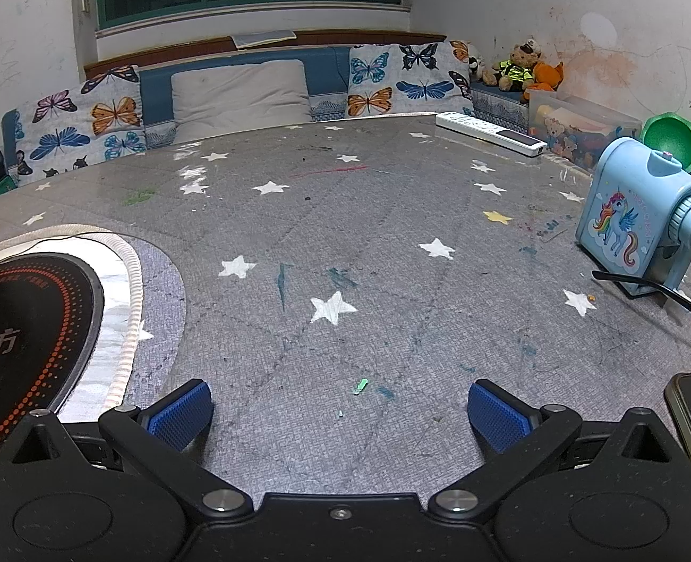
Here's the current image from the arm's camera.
### Which is closest to the camera between the surface at (127, 86) and the surface at (327, 153)?
A) the surface at (327, 153)
B) the surface at (127, 86)
A

### farther from camera: the surface at (536, 24) than the surface at (188, 468)?
A) Yes
B) No
A

### Any idea how far the surface at (137, 101) is from the surface at (536, 24)?
A) 23.7 inches
B) 13.8 inches
C) 40.9 inches
D) 70.5 inches
D

### Given the surface at (172, 475) and the surface at (526, 179), return the one closer to the camera.
A) the surface at (526, 179)
B) the surface at (172, 475)
B

